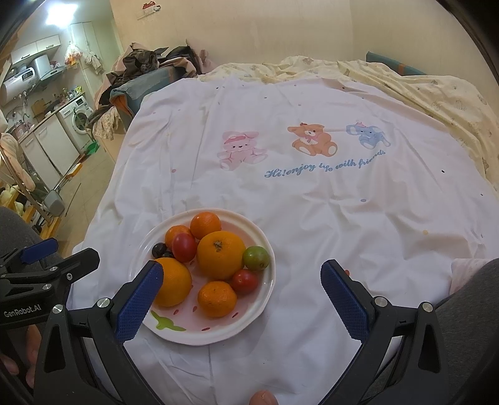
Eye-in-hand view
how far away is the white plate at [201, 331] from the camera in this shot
18.0 centimetres.
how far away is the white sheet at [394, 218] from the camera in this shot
24.2 centimetres.
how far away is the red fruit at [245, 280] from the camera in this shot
20.4 centimetres.
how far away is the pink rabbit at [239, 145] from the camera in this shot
43.8 centimetres.
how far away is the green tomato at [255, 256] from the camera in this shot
21.6 centimetres.
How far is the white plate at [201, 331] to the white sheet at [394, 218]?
32.3 centimetres.
